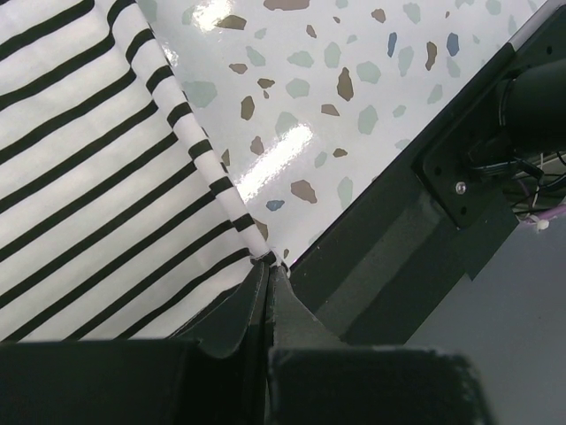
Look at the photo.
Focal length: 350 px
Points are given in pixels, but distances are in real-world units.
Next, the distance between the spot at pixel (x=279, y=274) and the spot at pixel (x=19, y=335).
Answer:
15.1 cm
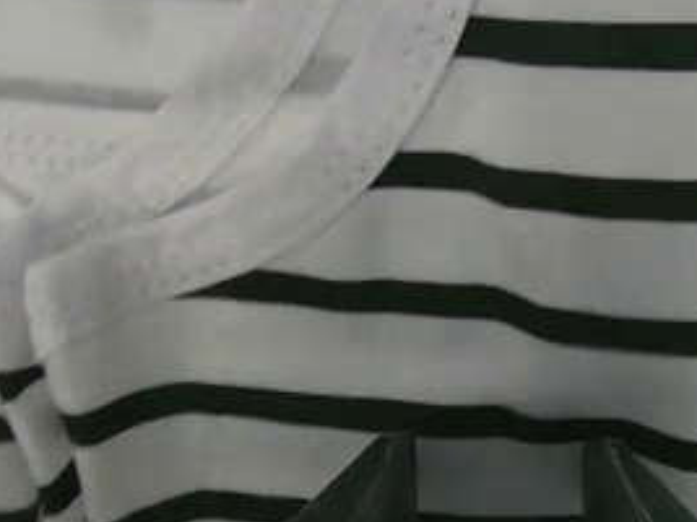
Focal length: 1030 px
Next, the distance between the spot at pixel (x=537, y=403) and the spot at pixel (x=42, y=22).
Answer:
8.8 cm
